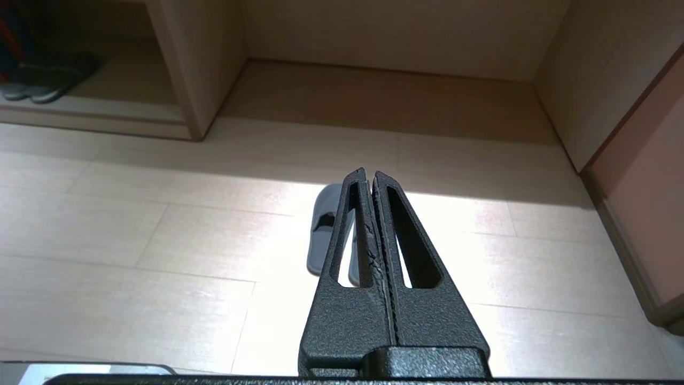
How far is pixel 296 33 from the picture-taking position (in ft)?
4.342

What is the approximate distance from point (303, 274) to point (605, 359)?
0.660 metres

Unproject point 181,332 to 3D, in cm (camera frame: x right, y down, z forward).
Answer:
(-33.3, 28.7, 70.8)

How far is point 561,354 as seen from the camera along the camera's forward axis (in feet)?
2.314

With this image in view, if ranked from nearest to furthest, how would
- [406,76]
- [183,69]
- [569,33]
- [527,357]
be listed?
[527,357] → [183,69] → [569,33] → [406,76]

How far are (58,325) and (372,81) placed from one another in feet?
3.861

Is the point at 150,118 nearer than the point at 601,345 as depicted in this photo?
No

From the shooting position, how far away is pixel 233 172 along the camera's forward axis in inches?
39.63

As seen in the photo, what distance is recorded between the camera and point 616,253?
868 millimetres

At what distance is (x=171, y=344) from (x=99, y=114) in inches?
29.87

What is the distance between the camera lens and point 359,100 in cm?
125.6

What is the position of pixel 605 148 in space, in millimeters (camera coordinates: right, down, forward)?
(729, -123, 949)

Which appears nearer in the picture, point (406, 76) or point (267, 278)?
point (267, 278)

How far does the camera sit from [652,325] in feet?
2.473

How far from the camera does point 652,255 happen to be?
0.779 metres

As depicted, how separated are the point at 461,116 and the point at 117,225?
110.7 centimetres

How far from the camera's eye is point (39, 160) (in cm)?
100.3

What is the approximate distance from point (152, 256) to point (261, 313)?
0.307 m

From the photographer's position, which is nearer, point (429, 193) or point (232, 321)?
point (232, 321)

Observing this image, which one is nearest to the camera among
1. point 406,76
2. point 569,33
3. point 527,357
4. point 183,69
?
point 527,357

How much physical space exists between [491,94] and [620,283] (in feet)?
2.555

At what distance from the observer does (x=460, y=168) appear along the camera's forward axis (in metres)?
1.048

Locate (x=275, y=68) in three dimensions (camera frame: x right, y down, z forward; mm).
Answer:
(-269, -497, 1373)
